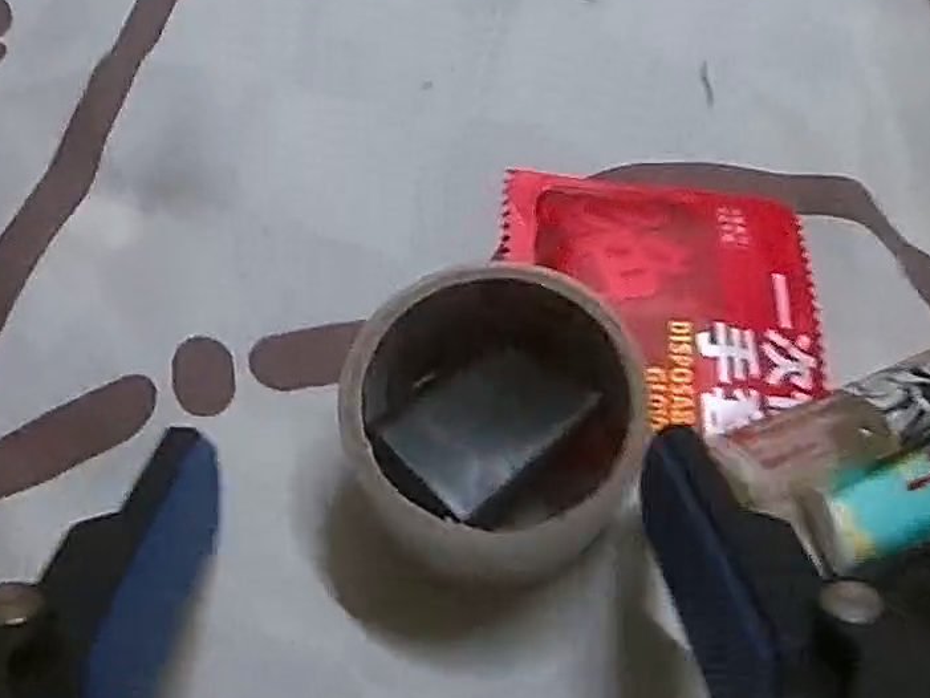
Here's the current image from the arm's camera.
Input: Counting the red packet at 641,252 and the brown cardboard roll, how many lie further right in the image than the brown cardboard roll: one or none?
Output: one
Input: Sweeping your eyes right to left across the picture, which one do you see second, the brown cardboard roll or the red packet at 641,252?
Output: the brown cardboard roll
